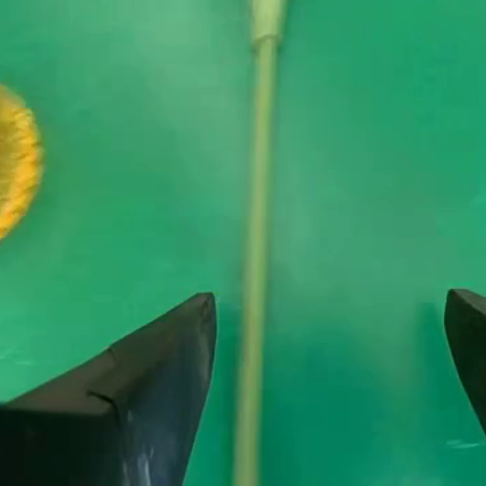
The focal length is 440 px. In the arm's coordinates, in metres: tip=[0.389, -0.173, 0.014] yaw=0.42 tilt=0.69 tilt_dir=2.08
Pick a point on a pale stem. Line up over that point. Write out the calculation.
Pale stem: pixel (254, 257)
Going straight down, the gripper lands at: (325, 321)
Offset right in the image ≈ -0.020 m
Offset up in the image ≈ 0.017 m
Image right, in the arm's axes = (cos(yaw), sin(yaw)) = (cos(0.42), sin(0.42)) = (0.913, 0.408)
Image up, in the arm's axes = (-sin(yaw), cos(yaw)) = (-0.408, 0.913)
Move = offset right × image right + offset up × image up = -0.020 × (0.913, 0.408) + 0.017 × (-0.408, 0.913) = (-0.025, 0.007) m
Goal = tip + move = (0.389, -0.173) + (-0.025, 0.007) = (0.364, -0.166) m
Length of the move = √((-0.025)² + 0.007²) = 0.026 m
Lined up already (within 0.02 m)? 0.026 ≥ 0.02, so no
